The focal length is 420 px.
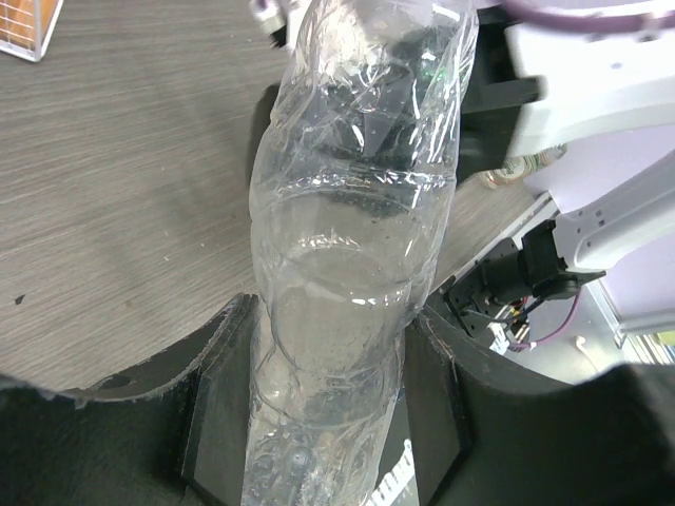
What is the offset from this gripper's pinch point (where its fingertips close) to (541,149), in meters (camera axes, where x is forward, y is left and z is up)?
(0.078, -0.116, 0.077)

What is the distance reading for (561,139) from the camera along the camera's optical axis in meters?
0.224

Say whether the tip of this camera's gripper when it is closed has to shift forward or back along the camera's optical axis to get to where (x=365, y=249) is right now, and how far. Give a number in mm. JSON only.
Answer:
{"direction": "back", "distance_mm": 36}

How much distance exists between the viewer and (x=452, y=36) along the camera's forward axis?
105 mm

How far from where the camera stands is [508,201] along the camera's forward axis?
27.28 inches

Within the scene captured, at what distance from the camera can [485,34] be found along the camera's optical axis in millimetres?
209

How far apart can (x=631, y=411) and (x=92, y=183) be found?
1.245 ft

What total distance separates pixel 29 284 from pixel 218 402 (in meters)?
0.273

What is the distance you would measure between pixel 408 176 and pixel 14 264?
304mm

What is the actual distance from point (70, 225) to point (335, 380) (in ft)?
0.947

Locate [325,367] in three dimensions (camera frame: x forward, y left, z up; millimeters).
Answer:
(120, 4, -32)

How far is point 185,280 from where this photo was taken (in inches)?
13.82

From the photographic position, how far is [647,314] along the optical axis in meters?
0.744

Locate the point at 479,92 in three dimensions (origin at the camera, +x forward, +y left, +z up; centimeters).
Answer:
(19.7, -6.7, 7.8)

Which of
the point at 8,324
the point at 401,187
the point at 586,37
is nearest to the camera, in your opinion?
the point at 401,187

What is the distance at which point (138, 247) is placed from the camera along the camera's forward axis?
1.109 feet

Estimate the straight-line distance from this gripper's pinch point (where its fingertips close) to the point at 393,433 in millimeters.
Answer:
317

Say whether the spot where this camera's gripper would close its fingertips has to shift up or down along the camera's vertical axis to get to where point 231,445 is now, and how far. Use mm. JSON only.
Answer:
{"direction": "down", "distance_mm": 31}

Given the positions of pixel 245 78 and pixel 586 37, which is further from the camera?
pixel 245 78

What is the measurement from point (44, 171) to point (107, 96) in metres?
0.091

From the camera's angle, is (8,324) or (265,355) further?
(8,324)

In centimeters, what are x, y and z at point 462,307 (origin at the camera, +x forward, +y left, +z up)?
(52.7, -15.8, -6.6)

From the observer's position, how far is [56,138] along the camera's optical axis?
12.93 inches

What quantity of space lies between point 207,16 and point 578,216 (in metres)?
0.457

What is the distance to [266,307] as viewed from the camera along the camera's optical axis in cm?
12.1

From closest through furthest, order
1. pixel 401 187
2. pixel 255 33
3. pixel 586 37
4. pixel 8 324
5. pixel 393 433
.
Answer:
pixel 401 187
pixel 586 37
pixel 8 324
pixel 393 433
pixel 255 33

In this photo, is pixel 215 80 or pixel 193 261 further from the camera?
pixel 215 80
